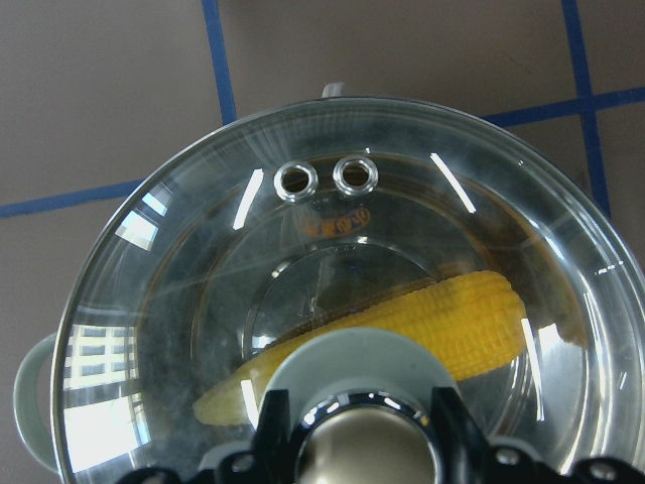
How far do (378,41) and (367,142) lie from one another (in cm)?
13.7

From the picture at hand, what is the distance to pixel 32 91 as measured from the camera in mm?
328

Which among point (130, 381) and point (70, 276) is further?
point (70, 276)

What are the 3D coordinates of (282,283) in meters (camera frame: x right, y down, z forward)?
(-0.025, 0.024, 0.253)

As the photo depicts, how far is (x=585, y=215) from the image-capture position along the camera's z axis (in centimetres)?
19.2

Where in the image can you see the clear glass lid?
(180, 303)

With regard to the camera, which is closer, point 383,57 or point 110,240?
point 110,240

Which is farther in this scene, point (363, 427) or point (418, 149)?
point (418, 149)

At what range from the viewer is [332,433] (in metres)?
0.129

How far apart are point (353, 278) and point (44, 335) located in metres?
0.236

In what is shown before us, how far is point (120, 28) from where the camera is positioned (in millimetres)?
324

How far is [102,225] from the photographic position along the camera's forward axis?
1.078 ft

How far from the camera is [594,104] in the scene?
1.021 ft

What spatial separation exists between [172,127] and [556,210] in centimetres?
25.0

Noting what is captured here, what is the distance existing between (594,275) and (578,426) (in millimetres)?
70

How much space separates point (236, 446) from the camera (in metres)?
0.117

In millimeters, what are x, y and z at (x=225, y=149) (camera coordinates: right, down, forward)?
(-46, -40, 207)

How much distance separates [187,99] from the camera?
1.061ft
